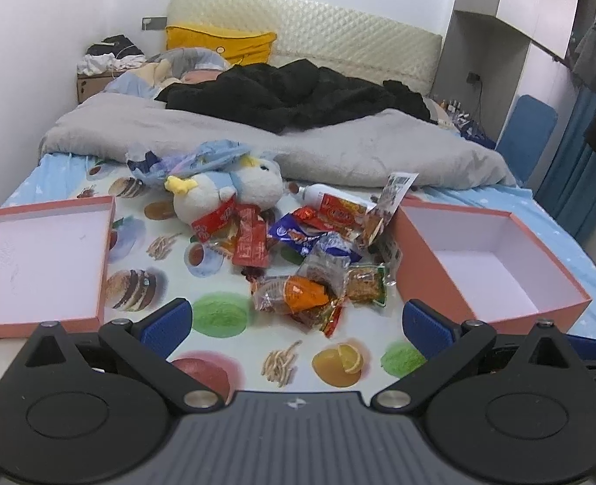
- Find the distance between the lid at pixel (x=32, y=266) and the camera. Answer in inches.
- Looks like 16.8 inches.
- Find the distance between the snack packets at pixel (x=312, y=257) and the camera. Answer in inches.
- Looks like 21.3 inches.
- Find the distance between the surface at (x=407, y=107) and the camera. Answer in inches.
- Looks like 59.3 inches.
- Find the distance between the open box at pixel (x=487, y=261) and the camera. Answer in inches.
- Looks like 26.5 inches.
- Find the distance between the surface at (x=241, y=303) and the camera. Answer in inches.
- Looks like 19.2 inches.
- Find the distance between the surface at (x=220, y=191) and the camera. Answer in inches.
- Looks like 22.4 inches.
